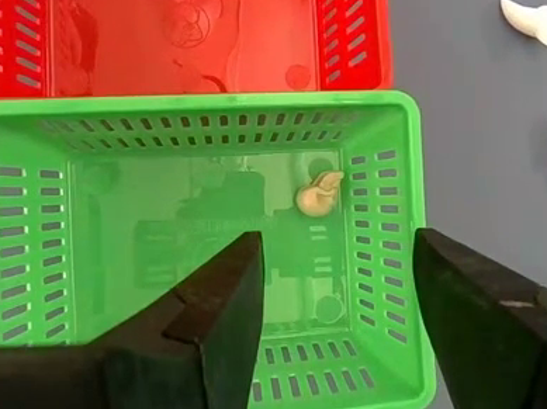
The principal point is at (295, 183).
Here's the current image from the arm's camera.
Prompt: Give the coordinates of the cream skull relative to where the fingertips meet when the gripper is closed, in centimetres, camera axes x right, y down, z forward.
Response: (0.1, -1.3, 9.1)

